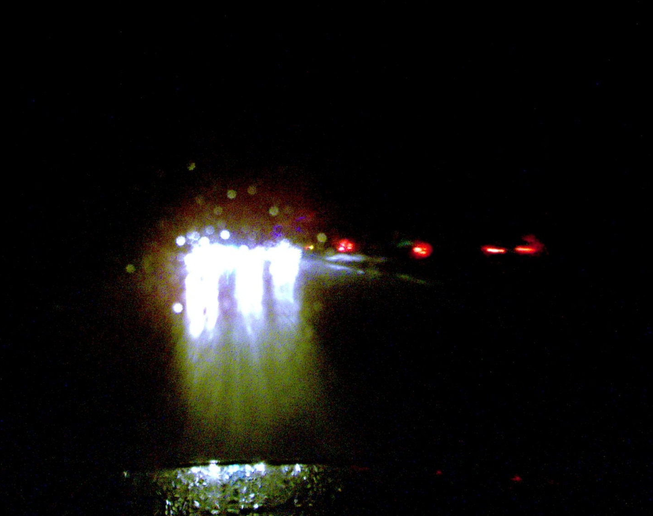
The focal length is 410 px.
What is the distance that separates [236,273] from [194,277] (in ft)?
11.0

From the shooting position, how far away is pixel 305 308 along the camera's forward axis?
11.6 metres

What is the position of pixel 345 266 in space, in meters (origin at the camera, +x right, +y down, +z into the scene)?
(1.26, 0.61, 30.48)

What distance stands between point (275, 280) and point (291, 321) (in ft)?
39.2

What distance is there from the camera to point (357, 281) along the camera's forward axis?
1929cm

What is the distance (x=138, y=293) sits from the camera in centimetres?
1587

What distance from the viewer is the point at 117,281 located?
22.5 meters

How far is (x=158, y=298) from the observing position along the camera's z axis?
1422 cm

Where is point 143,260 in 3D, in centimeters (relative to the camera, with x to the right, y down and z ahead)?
(-1674, 24, 3597)

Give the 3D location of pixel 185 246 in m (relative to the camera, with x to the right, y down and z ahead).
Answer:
(-23.28, -1.83, 66.29)

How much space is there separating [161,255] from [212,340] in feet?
146

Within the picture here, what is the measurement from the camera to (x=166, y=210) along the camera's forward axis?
41.1 metres

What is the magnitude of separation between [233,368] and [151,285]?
65.6ft

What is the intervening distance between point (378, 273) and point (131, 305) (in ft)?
45.5

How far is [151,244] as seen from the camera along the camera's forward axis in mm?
42994

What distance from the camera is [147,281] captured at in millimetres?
21355

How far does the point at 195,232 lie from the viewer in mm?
62786
